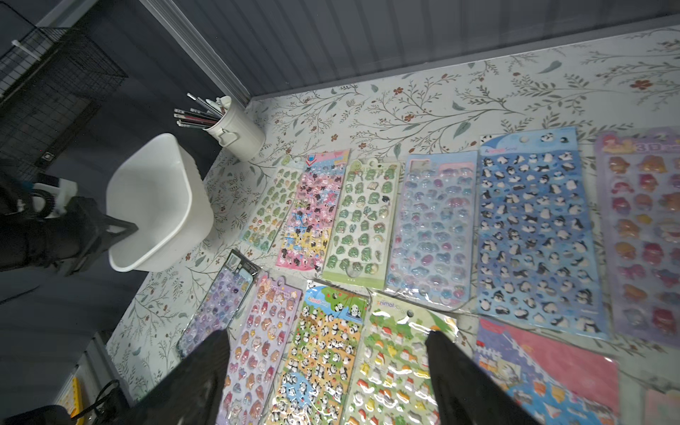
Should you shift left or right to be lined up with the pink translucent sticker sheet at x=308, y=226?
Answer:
left
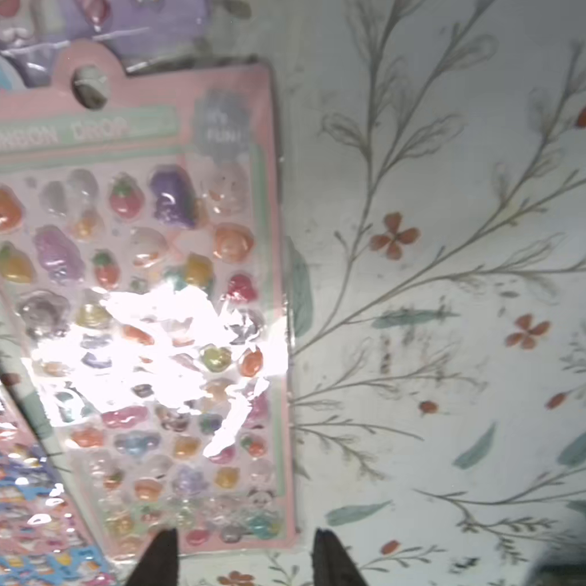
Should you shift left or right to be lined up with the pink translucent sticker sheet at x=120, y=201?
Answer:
left
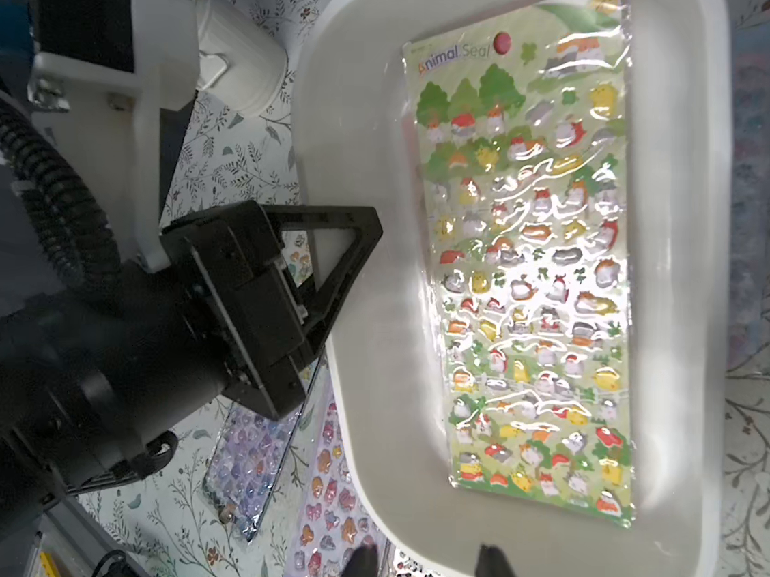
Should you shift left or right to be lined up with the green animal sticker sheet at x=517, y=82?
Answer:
right
